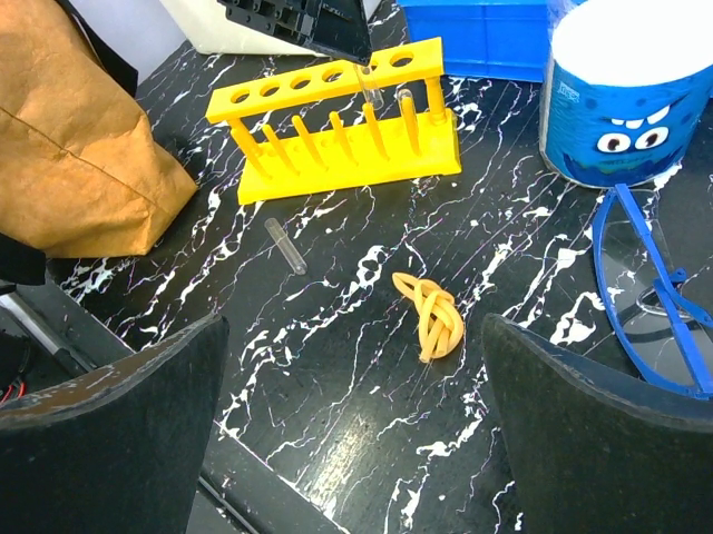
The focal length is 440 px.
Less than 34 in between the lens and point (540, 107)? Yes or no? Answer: yes
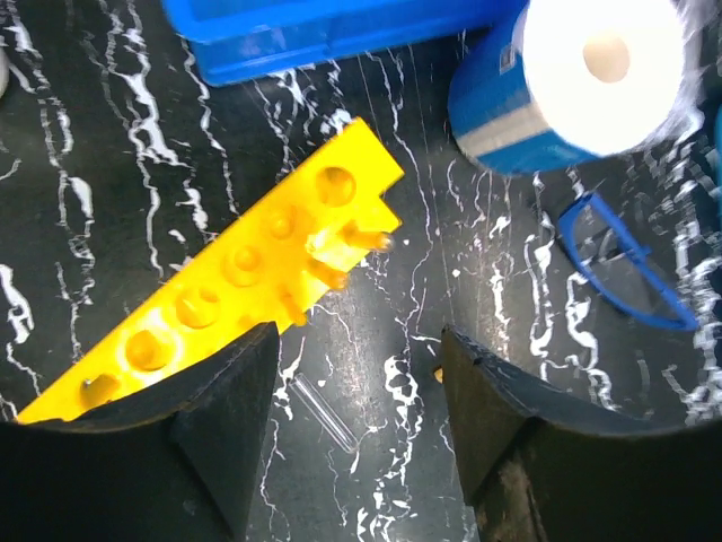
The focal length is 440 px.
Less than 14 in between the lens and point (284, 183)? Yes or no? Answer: yes
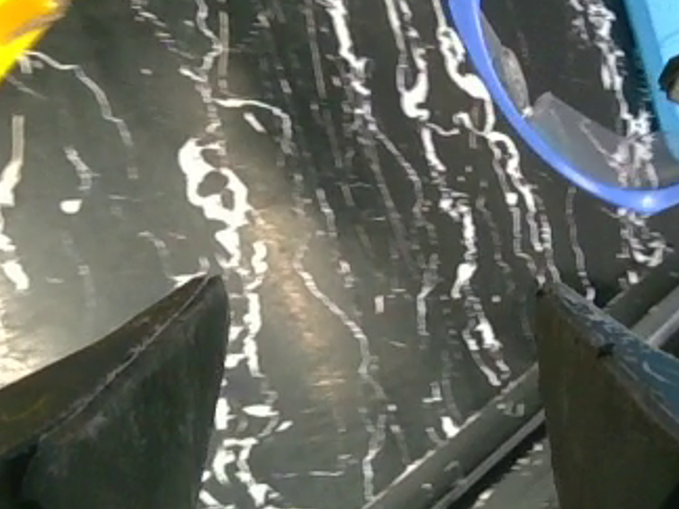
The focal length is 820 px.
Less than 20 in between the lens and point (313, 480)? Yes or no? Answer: yes
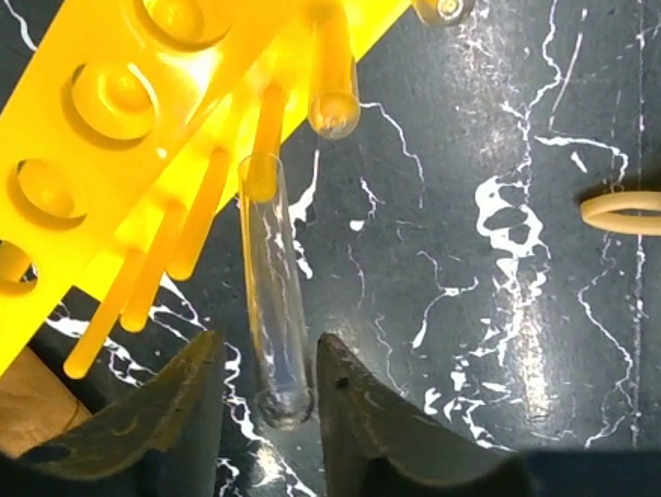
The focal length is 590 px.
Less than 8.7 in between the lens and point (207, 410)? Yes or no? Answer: yes
